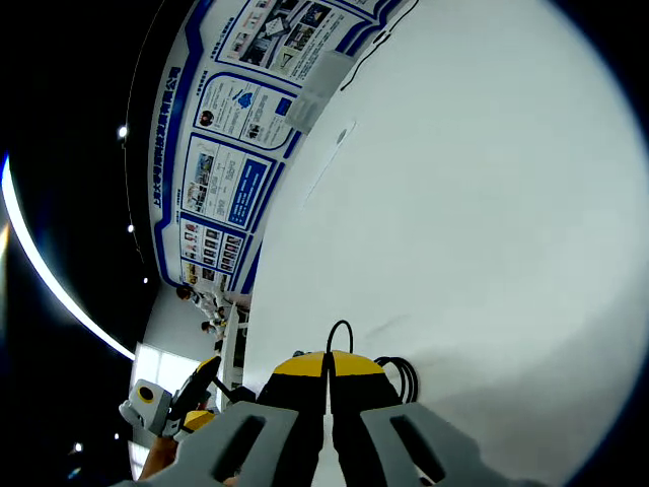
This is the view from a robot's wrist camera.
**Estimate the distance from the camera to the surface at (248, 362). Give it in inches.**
22.5 inches

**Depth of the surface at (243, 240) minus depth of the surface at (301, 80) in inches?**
56.4 inches

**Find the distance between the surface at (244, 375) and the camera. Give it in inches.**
23.1 inches

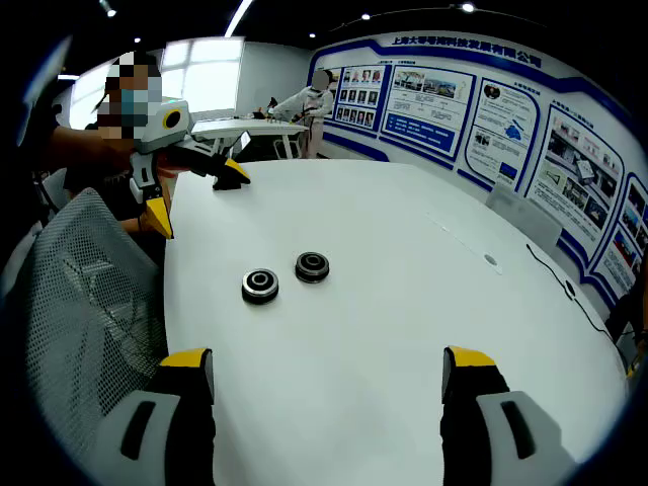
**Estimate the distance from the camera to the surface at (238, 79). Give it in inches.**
106.2 inches

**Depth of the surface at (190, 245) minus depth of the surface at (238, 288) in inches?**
1.7 inches

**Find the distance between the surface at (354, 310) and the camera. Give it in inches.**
9.6 inches

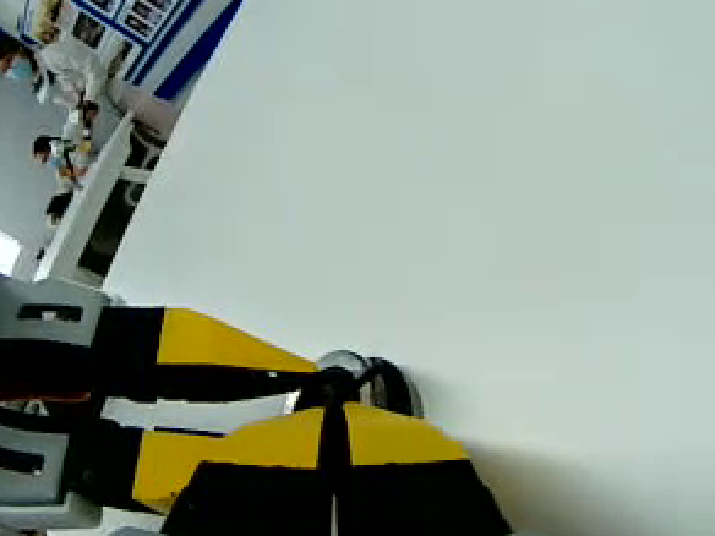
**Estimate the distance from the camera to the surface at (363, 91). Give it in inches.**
10.2 inches

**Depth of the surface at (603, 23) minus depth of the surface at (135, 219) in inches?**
-19.4 inches

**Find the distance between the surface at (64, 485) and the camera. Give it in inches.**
4.6 inches

